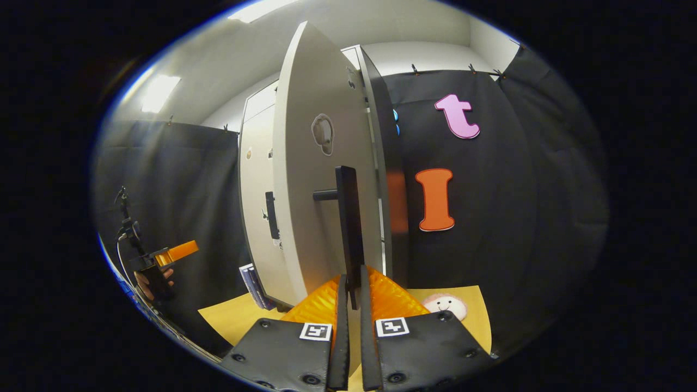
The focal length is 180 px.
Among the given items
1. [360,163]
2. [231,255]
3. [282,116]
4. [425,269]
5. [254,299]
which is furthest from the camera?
[231,255]

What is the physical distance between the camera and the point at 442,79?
0.46 meters

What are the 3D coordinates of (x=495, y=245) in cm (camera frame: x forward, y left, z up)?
(42.7, -50.4, -17.6)

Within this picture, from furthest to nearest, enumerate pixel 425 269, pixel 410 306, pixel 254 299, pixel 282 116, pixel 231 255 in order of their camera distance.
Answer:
1. pixel 231 255
2. pixel 425 269
3. pixel 254 299
4. pixel 282 116
5. pixel 410 306

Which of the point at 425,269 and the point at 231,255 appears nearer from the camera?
the point at 425,269

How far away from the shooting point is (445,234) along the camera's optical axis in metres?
0.51

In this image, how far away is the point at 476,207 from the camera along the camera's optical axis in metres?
0.46

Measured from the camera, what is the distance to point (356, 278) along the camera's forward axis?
12.4 cm

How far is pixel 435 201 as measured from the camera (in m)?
0.51

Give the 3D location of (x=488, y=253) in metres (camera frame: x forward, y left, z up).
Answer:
(0.440, -0.485, -0.210)

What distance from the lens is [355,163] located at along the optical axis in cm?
17.9

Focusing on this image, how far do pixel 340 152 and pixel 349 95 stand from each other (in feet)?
0.32

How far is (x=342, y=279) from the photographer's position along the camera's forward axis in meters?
0.12

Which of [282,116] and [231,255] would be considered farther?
[231,255]

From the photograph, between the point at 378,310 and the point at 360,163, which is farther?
the point at 360,163

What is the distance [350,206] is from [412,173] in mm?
471

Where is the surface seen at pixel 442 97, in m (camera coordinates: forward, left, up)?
(0.470, -0.341, 0.427)

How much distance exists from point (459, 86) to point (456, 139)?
0.28 m

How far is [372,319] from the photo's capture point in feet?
0.23

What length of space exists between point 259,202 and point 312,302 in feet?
0.98

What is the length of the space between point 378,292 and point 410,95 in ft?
2.27

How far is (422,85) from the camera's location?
19.45 inches

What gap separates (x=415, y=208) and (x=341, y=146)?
1.461 ft
